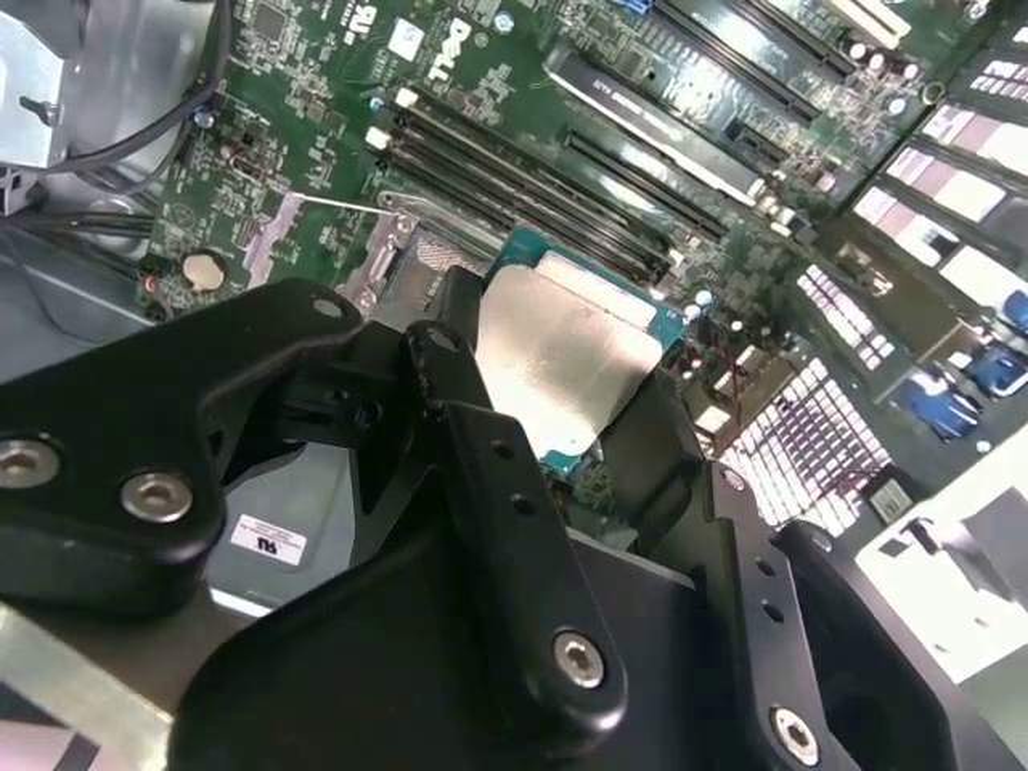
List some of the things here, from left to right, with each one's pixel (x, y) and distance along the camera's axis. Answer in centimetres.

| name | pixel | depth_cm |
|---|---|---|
| black cable | [121, 267] | 34.2 |
| black cable | [132, 188] | 31.6 |
| black cable | [142, 225] | 32.6 |
| black cable | [180, 113] | 25.5 |
| green computer motherboard | [680, 148] | 22.3 |
| black RAM module | [696, 36] | 26.4 |

